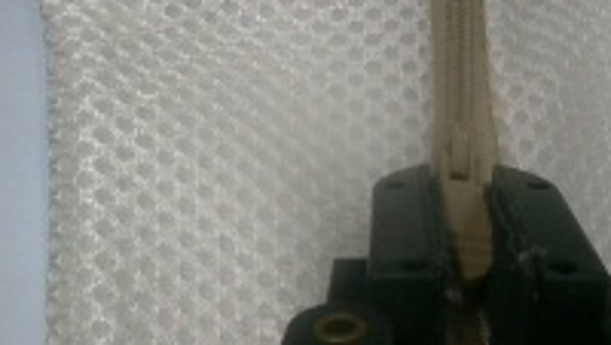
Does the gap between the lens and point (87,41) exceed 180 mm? no
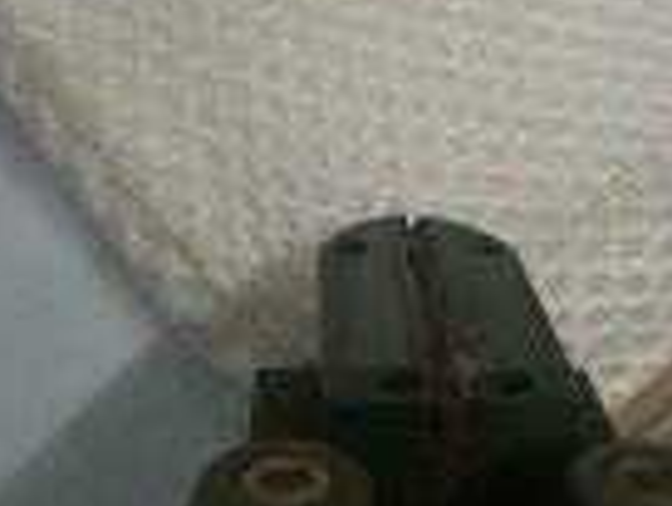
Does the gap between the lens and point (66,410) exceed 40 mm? yes
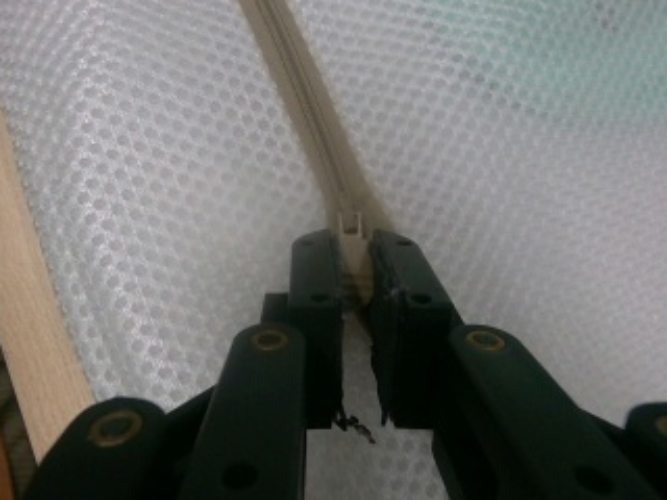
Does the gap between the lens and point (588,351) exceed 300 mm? no
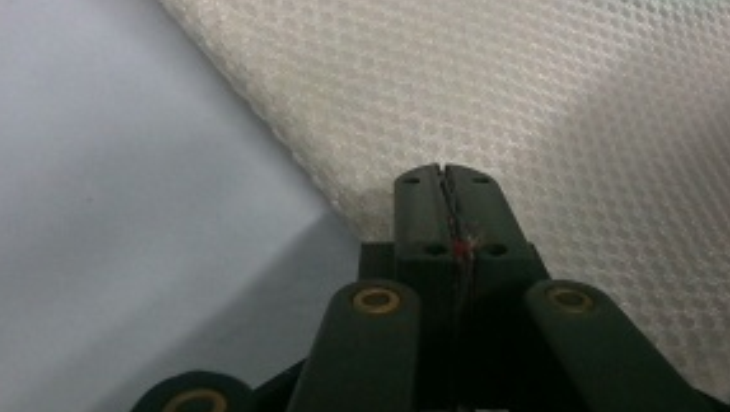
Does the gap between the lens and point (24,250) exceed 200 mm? no
